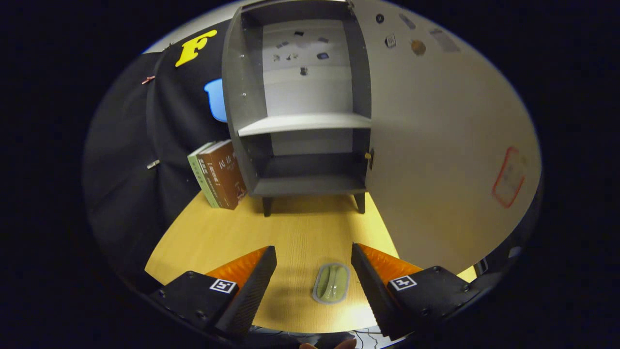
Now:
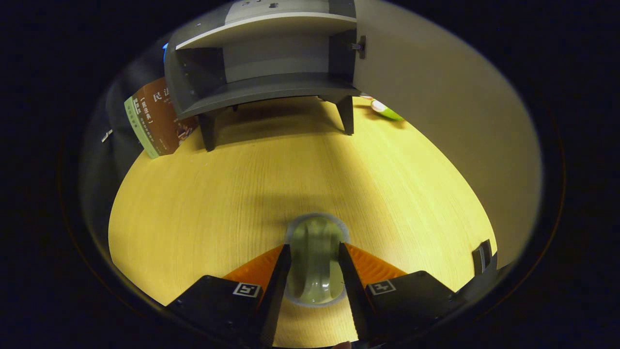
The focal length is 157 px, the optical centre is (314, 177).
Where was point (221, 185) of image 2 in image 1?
[279, 245]
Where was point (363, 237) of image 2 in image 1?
hidden
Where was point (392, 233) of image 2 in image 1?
hidden
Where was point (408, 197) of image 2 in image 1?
hidden
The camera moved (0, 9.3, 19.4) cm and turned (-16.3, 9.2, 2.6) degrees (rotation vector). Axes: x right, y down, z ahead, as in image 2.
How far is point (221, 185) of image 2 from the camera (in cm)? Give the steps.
In image 1: (279, 245)
Lens distortion: too large to triangulate
Depth ≈ 23.2 cm
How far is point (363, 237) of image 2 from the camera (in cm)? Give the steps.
In image 1: hidden, so can't triangulate
Depth ≈ 17.8 cm
